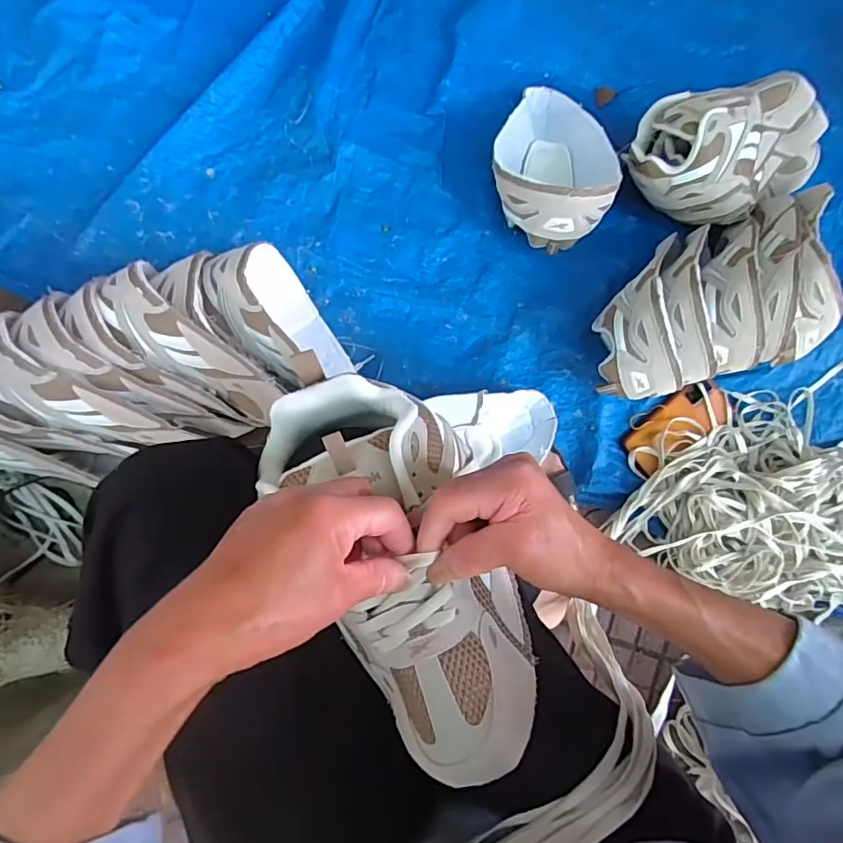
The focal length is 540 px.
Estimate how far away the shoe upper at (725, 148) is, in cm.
71.9
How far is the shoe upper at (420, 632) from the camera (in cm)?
32.0
